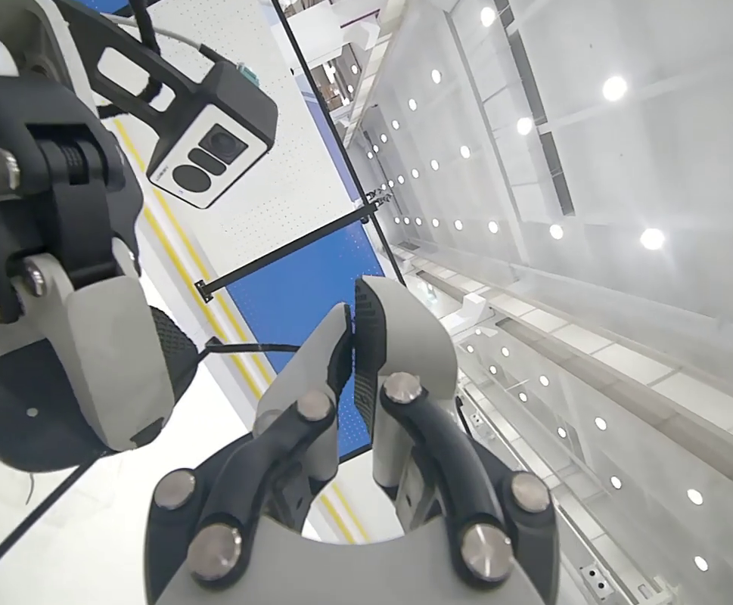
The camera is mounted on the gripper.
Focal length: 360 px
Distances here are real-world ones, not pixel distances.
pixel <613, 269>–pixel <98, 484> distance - 516 centimeters
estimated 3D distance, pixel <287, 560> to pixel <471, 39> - 558 centimeters
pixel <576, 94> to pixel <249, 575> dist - 472 centimeters
